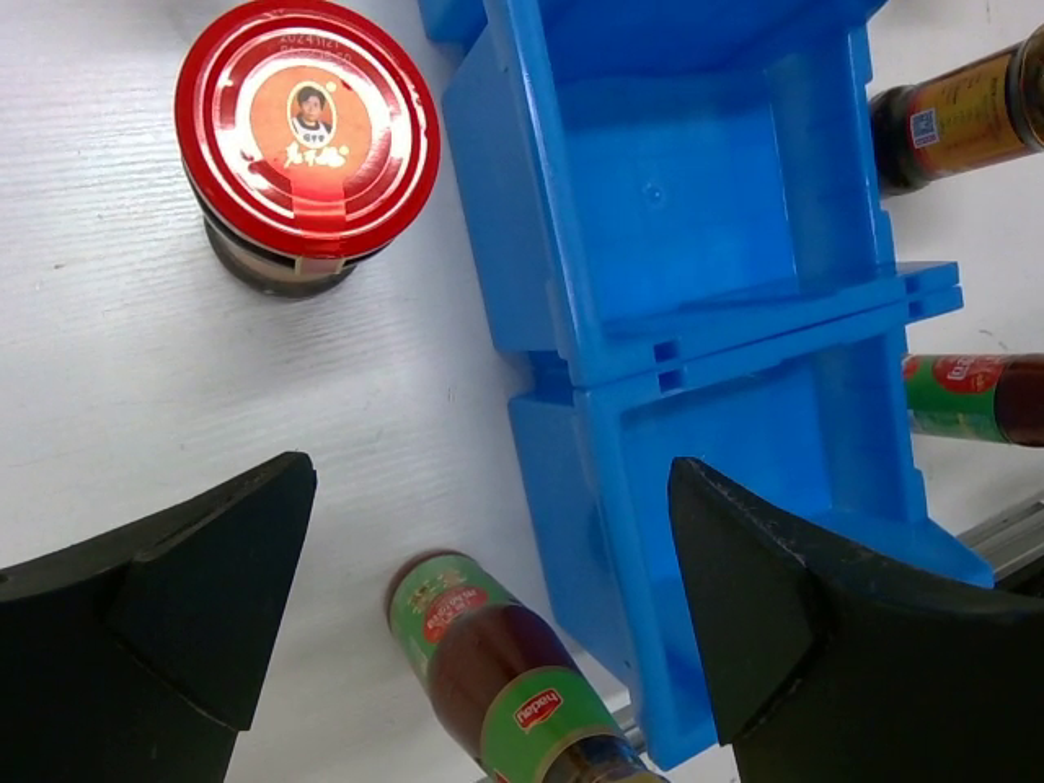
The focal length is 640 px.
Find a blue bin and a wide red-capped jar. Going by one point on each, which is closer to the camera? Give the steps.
Blue bin: at (664, 159), depth ~ 35.6 cm
Wide red-capped jar: at (305, 118), depth ~ 16.0 cm
Compare the depths: 16.0 < 35.6
Closer to the camera: wide red-capped jar
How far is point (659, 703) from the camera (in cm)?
24.0
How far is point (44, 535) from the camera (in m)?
0.258
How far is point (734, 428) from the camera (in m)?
0.385
